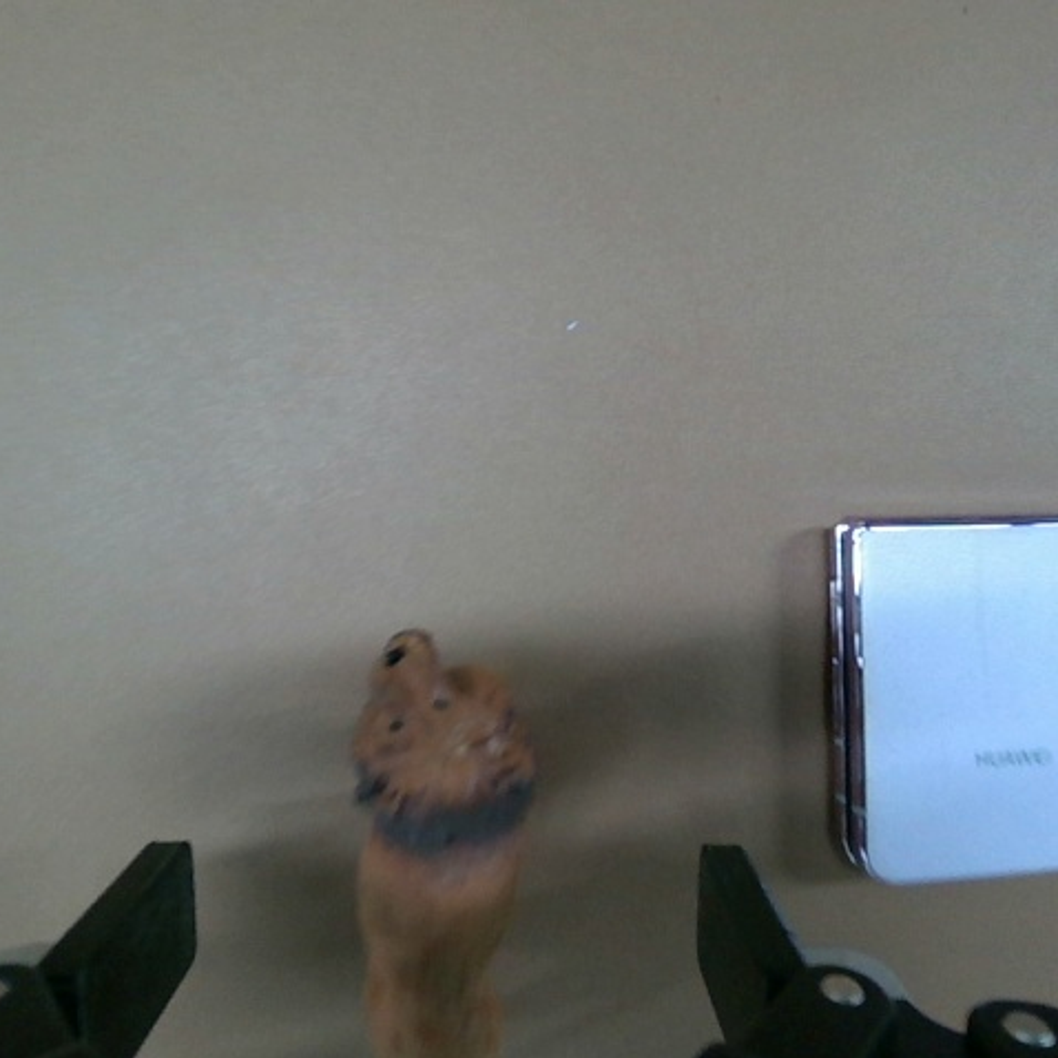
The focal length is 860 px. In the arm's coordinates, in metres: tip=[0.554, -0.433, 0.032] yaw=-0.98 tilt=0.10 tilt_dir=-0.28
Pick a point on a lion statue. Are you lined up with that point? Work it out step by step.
Lion statue: pixel (434, 851)
Where the gripper would land: (448, 865)
Error right in the picture ≈ -0.003 m
Error up in the picture ≈ 0.009 m
Picture right, in the arm's axes = (cos(yaw), sin(yaw)) = (cos(-0.98), sin(-0.98)) = (0.557, -0.830)
Picture up, in the arm's axes = (-sin(yaw), cos(yaw)) = (0.830, 0.557)
Move = error right * picture right + error up * picture up = -0.003 * (0.557, -0.830) + 0.009 * (0.830, 0.557) = (0.006, 0.008) m
Goal = tip + move = (0.554, -0.433) + (0.006, 0.008) = (0.560, -0.425) m
Distance to move = sqrt(0.006^2 + 0.008^2) = 0.010 m
Lined up (within 0.02 m)? 0.010 < 0.02, so yes
